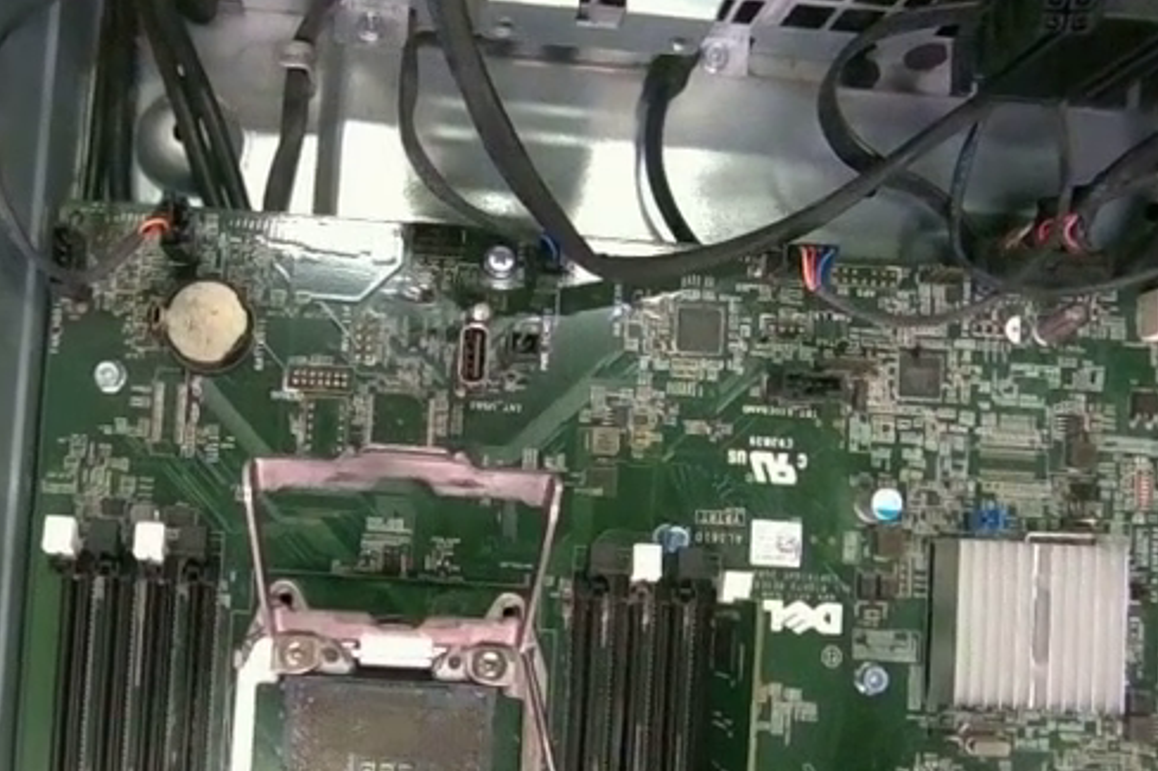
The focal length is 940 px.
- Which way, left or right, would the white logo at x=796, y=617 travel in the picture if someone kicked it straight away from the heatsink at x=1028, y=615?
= left
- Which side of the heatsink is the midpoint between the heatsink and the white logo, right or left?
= left
